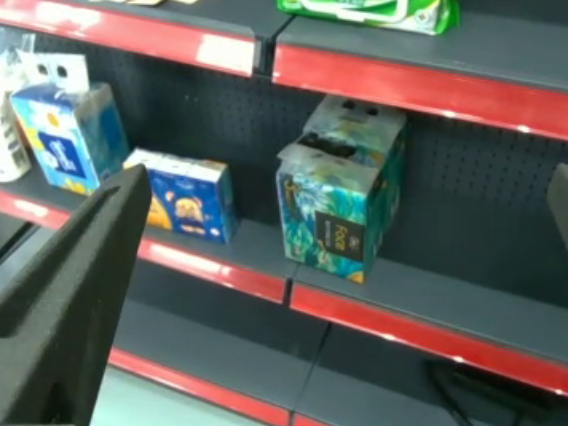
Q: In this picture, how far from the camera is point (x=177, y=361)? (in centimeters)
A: 106.2 cm
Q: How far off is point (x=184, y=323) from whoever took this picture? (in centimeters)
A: 113.3 cm
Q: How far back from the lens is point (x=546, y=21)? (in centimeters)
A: 54.1 cm
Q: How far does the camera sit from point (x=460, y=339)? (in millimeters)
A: 723 mm
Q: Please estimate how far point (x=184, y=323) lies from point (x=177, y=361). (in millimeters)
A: 94 mm
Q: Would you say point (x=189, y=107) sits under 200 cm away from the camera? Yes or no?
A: yes
